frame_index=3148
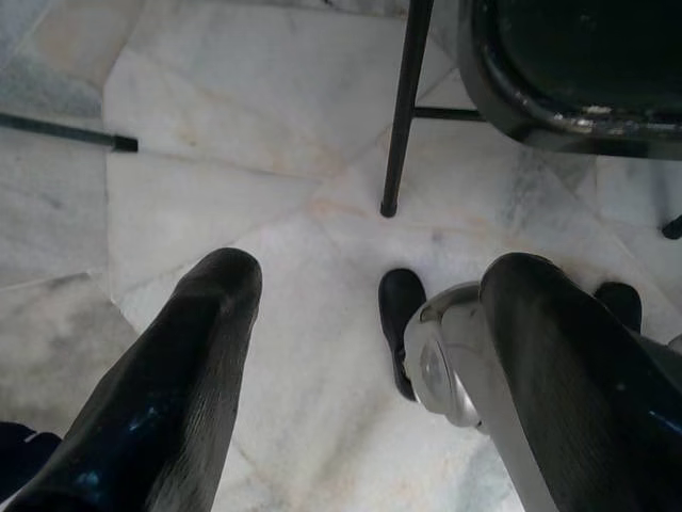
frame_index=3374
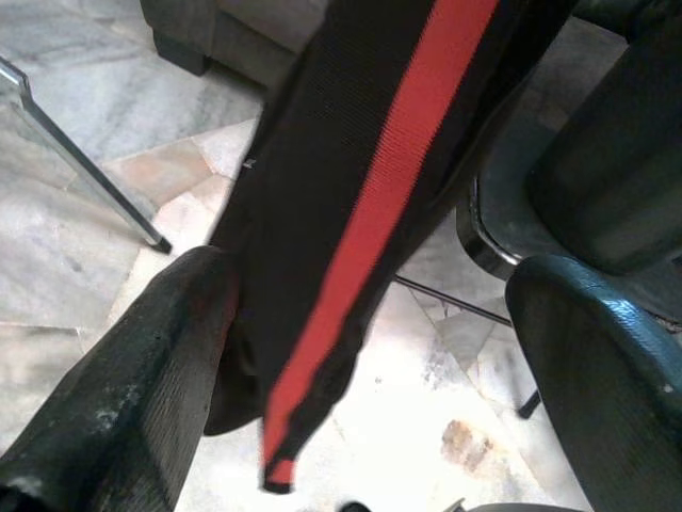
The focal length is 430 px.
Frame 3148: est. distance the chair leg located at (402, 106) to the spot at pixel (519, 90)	24.7 centimetres
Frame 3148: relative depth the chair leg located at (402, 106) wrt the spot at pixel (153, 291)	-17.7 centimetres
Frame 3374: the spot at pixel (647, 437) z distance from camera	6.0 centimetres
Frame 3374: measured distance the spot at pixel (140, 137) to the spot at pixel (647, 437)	103.6 centimetres
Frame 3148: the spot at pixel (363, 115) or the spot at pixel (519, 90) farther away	The spot at pixel (363, 115)
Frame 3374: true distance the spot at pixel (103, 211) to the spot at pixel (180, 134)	25.5 centimetres
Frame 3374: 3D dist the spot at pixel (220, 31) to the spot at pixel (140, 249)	50.9 centimetres
